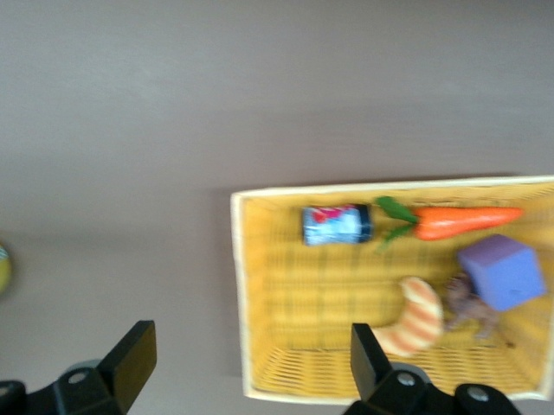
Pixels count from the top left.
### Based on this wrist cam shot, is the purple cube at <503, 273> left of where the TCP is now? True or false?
false

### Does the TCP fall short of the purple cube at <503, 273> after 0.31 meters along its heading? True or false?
false

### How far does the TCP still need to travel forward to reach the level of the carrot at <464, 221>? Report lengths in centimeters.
about 23.8 centimeters

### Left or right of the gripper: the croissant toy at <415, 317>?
right

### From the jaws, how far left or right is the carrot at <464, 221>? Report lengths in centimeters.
right by 23.6 centimeters

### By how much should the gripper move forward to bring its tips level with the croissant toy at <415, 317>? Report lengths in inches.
about 10.2 inches

